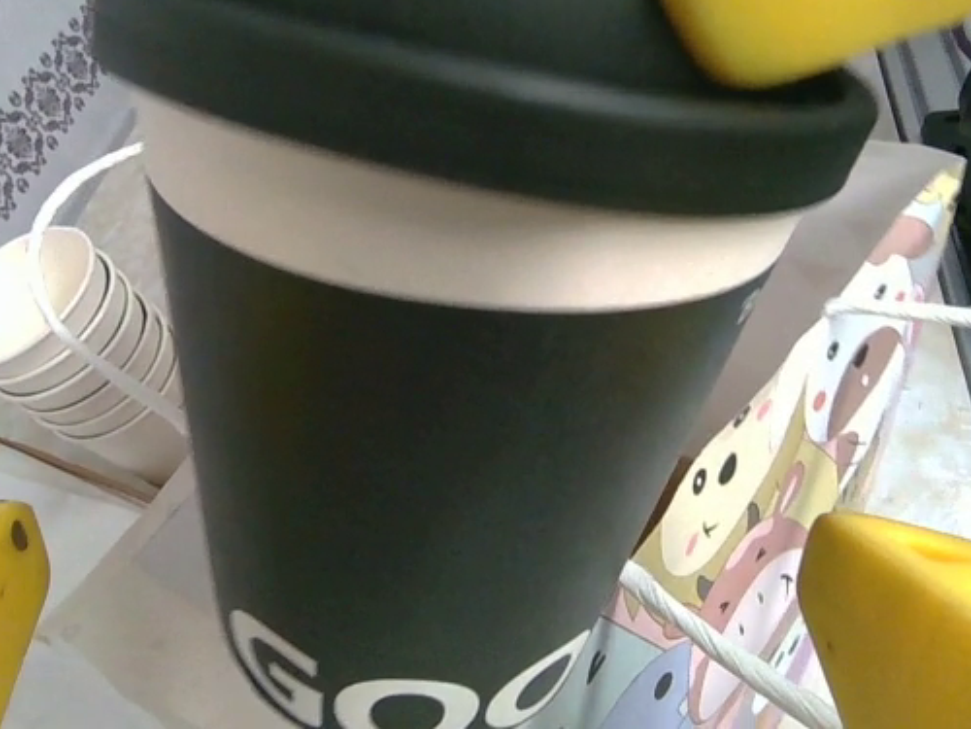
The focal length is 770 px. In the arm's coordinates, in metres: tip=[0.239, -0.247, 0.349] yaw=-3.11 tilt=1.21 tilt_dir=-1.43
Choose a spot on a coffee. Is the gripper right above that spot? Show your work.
Coffee: pixel (449, 438)
Spot straight below the gripper: (422, 548)
Error right in the image ≈ 0.010 m
Error up in the image ≈ -0.001 m
Image right, in the arm's axes = (cos(yaw), sin(yaw)) = (cos(-3.11), sin(-3.11)) = (-1.000, -0.032)
Image up, in the arm's axes = (-sin(yaw), cos(yaw)) = (0.032, -1.000)
Move = error right × image right + error up × image up = 0.010 × (-1.000, -0.032) + (-0.001) × (0.032, -1.000) = (-0.010, 0.001) m
New position = tip + move = (0.239, -0.247) + (-0.010, 0.001) = (0.229, -0.246) m
Distance to move = √((-0.010)² + 0.001²) = 0.010 m
Lined up (within 0.02 m)? 0.010 < 0.02, so yes
